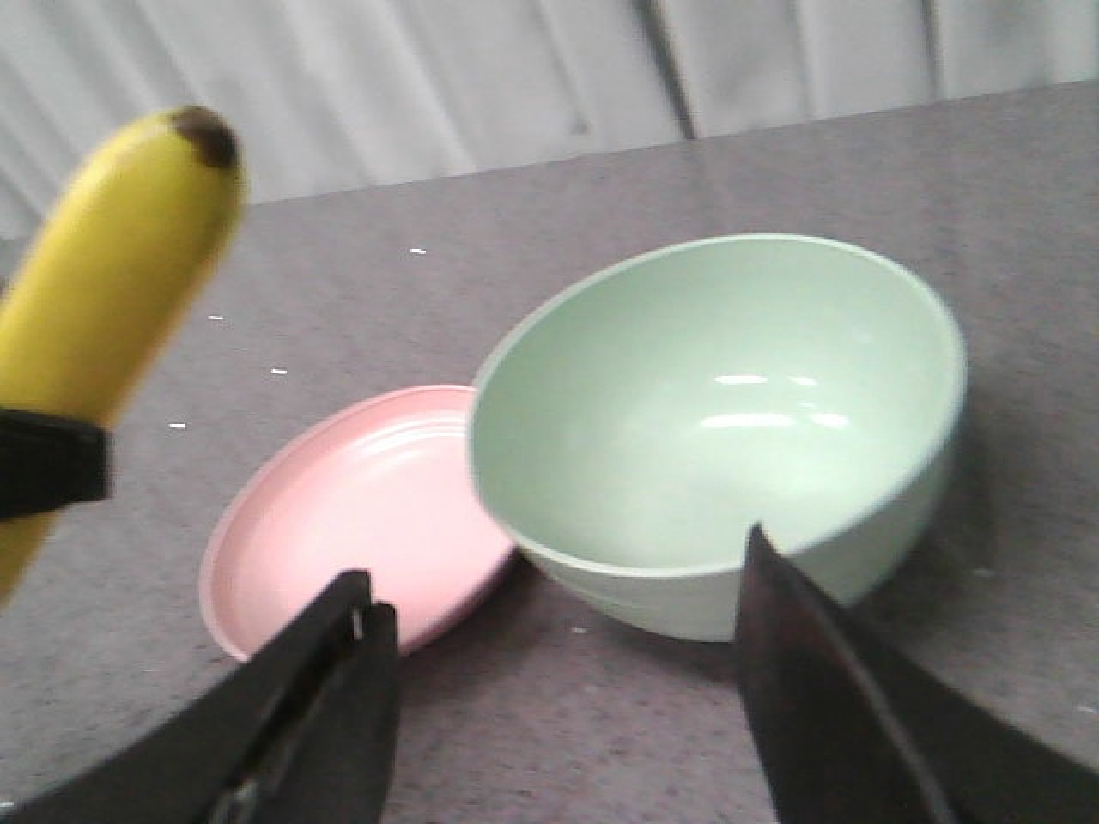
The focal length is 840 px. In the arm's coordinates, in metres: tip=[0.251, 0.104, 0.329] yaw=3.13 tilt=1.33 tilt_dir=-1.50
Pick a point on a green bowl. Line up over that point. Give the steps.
Green bowl: pixel (718, 385)
Where the gripper would land: below the image
Offset right in the image ≈ 0.027 m
Offset up in the image ≈ 0.278 m
Image right, in the arm's axes = (cos(yaw), sin(yaw)) = (cos(3.13), sin(3.13)) = (-1.000, 0.012)
Image up, in the arm's axes = (-sin(yaw), cos(yaw)) = (-0.012, -1.000)
Move = offset right × image right + offset up × image up = 0.027 × (-1.000, 0.012) + 0.278 × (-0.012, -1.000) = (-0.030, -0.278) m
Goal = tip + move = (0.251, 0.104) + (-0.030, -0.278) = (0.221, -0.174) m
Distance to move = √((-0.030)² + (-0.278)²) = 0.280 m
Lined up before the move (within 0.02 m)? 0.280 ≥ 0.02, so no
